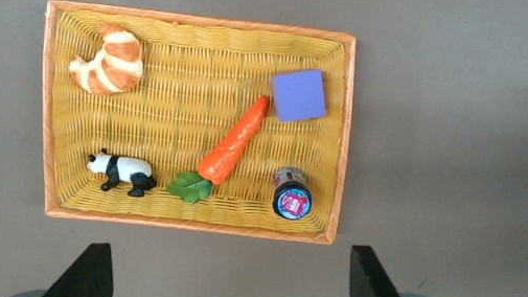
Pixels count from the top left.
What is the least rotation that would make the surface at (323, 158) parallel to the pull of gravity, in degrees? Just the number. 25
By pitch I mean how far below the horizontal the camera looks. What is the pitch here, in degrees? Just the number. 78
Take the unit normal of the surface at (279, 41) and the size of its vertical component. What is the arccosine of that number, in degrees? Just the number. 65
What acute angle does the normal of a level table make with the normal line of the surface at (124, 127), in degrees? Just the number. 1
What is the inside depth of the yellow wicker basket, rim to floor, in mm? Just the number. 64
